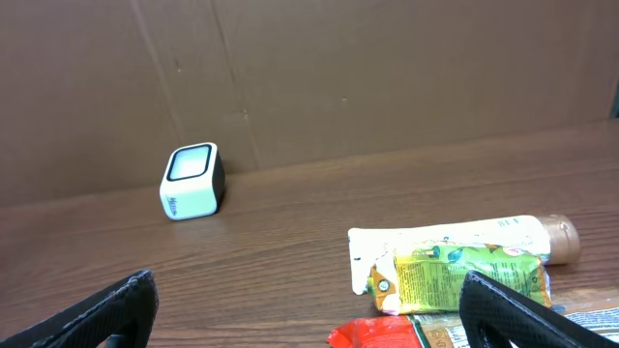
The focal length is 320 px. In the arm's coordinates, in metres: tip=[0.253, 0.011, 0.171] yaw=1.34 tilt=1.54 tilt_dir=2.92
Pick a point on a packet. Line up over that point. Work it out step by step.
Packet: at (416, 280)
Spot straight below the gripper: below the picture
Offset right in the picture ≈ 0.067 m
Offset up in the picture ≈ 0.126 m
Picture right, in the arm's axes = (cos(yaw), sin(yaw)) = (cos(1.34), sin(1.34)) = (0.229, 0.973)
Picture up, in the arm's axes = (-sin(yaw), cos(yaw)) = (-0.973, 0.229)
Move = offset right · picture right + offset up · picture up = 0.067 · (0.229, 0.973) + 0.126 · (-0.973, 0.229) = (-0.107, 0.094) m
Goal = tip + move = (0.253, 0.011) + (-0.107, 0.094) = (0.146, 0.105) m
Distance to move = √((-0.107)² + 0.094²) = 0.142 m
Already lined up (within 0.02 m)? 0.142 ≥ 0.02, so no
